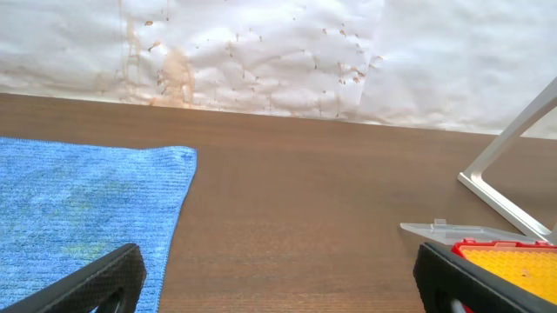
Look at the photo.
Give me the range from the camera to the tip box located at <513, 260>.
Approximately 25.6 cm.
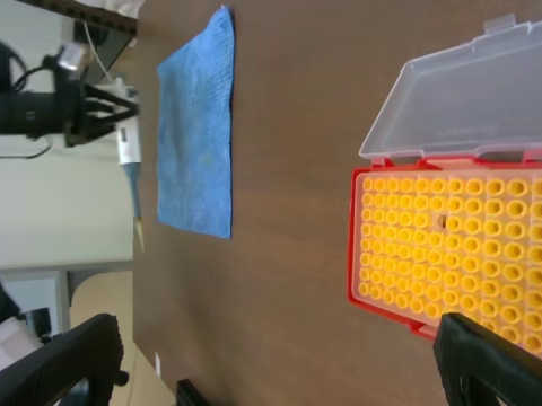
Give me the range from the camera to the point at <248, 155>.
Approximately 44.9 cm.
